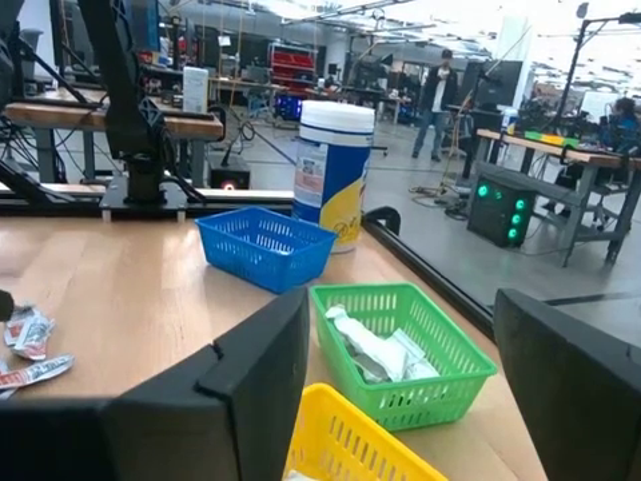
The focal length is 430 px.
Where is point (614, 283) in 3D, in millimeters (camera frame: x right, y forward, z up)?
(1821, 2524, -269)

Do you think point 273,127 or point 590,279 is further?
point 273,127

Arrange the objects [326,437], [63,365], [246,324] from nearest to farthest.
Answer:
[246,324], [326,437], [63,365]

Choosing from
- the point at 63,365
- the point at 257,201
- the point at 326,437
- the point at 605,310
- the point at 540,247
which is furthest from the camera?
the point at 540,247

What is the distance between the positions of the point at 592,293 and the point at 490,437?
2462 millimetres

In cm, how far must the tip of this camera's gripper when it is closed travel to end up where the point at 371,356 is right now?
28.8

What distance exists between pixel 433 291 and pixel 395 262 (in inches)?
3.75

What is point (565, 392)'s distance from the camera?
70 mm

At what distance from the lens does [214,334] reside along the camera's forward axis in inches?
17.39

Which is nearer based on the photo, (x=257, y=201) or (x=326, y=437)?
(x=326, y=437)

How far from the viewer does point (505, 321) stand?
0.093 m

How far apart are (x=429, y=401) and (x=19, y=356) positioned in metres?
0.344

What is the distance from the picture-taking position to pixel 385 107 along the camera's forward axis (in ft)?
14.361

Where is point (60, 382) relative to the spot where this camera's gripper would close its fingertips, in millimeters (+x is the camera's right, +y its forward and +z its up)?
(-225, 252, -94)

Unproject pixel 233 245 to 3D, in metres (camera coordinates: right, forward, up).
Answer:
(-0.106, 0.547, -0.006)

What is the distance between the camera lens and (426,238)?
113.81 inches

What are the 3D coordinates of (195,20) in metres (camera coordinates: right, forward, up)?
(-0.921, 3.301, 1.634)

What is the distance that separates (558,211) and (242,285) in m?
3.606

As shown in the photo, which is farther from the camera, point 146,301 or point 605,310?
point 605,310

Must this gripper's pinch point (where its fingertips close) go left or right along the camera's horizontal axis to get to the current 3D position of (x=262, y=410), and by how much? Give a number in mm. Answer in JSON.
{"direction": "left", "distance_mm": 29}

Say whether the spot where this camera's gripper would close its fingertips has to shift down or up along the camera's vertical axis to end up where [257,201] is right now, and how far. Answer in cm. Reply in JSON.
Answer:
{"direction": "up", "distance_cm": 9.3}

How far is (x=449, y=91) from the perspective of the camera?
4093 millimetres

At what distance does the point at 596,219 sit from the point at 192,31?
3.455 m

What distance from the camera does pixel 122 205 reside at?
69.9cm

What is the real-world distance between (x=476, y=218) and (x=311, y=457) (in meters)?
3.113

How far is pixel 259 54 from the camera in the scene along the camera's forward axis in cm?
381.9

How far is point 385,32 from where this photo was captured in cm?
404.3
